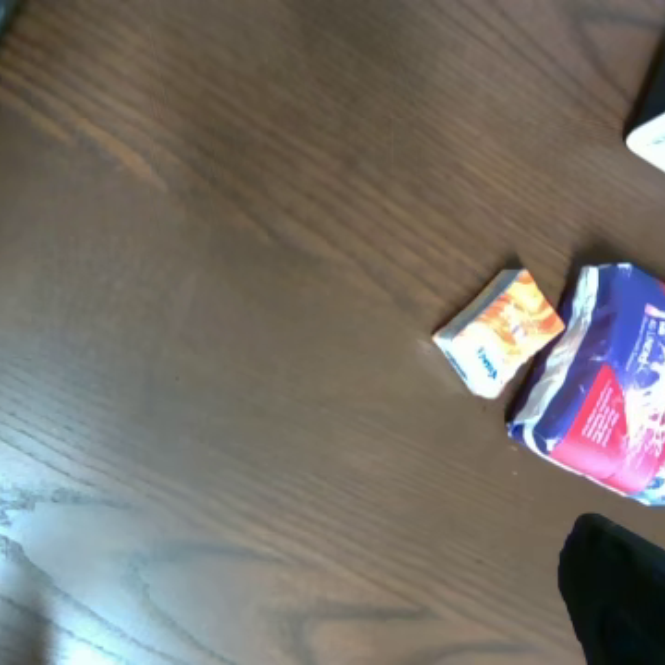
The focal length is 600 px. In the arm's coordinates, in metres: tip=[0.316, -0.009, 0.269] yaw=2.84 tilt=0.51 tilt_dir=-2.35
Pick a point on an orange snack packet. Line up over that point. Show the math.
Orange snack packet: at (508, 324)
Spot straight below the gripper: (153, 385)
Offset right in the image ≈ 0.220 m
Offset up in the image ≈ 0.040 m
Image right, in the arm's axes = (cos(yaw), sin(yaw)) = (cos(2.84), sin(2.84)) = (-0.955, 0.297)
Image up, in the arm's axes = (-sin(yaw), cos(yaw)) = (-0.297, -0.955)
Move = offset right * image right + offset up * image up = 0.220 * (-0.955, 0.297) + 0.040 * (-0.297, -0.955) = (-0.222, 0.027) m
New position = tip + move = (0.316, -0.009) + (-0.222, 0.027) = (0.094, 0.018) m
Distance to move = sqrt((-0.222)^2 + 0.027^2) = 0.224 m
Already lined up (within 0.02 m)? 0.224 >= 0.02, so no
